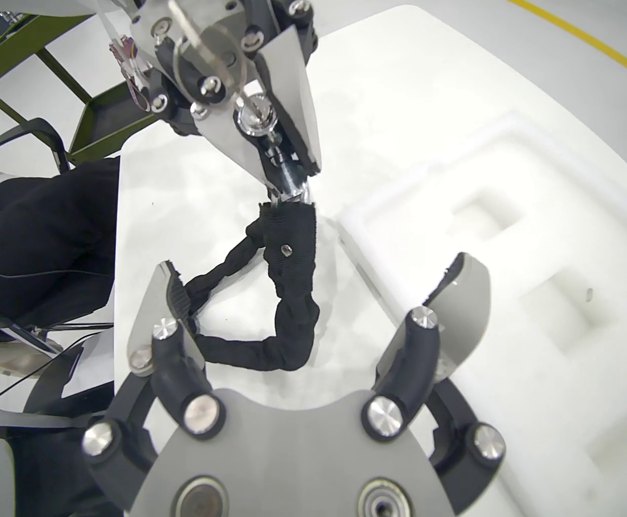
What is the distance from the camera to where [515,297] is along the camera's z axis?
0.18 m

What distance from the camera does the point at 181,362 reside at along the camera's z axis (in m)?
0.07

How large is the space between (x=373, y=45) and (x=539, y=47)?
1.45 m

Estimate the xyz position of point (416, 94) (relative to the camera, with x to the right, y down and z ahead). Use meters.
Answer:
(0.136, -0.219, 0.311)

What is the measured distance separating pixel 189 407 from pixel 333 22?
207.0cm

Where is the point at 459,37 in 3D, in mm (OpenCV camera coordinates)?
(219, -330, 332)

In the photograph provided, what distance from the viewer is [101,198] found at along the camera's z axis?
396 mm

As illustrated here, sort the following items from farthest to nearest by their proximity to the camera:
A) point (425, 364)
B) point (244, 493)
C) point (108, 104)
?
1. point (108, 104)
2. point (425, 364)
3. point (244, 493)

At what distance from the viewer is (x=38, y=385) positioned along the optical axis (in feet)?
1.80

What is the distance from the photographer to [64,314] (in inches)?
19.13

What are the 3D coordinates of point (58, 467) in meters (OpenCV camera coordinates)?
(-0.542, 0.450, 0.437)

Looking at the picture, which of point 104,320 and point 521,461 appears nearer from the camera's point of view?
point 521,461

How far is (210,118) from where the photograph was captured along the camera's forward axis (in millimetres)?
98

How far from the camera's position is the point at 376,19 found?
1.289ft

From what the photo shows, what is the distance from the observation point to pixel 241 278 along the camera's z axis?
10.69 inches

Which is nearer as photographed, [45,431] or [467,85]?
[467,85]

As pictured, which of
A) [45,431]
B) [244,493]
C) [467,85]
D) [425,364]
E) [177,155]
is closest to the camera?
[244,493]

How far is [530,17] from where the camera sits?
1.17 m

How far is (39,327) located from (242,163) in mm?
753

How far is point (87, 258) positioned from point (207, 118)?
556 mm

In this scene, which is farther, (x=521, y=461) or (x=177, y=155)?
(x=177, y=155)

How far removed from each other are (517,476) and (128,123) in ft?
3.87

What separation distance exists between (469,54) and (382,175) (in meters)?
0.24
